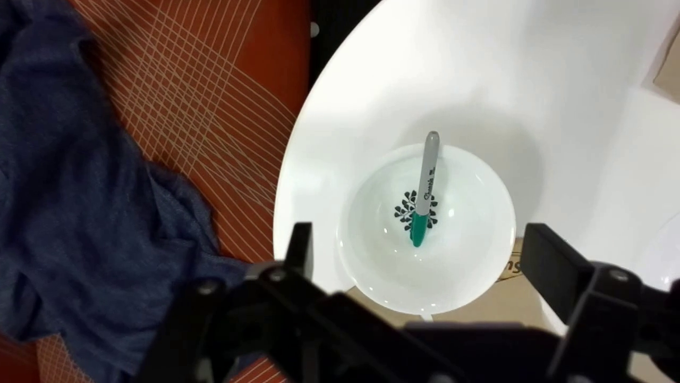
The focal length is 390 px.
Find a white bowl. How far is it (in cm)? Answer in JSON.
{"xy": [423, 280], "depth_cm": 35.9}
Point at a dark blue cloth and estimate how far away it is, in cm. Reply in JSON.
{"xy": [107, 235], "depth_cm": 63.5}
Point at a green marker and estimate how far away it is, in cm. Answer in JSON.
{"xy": [431, 153], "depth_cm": 29.7}
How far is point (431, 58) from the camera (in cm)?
35.1
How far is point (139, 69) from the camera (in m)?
0.635
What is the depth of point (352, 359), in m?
0.080
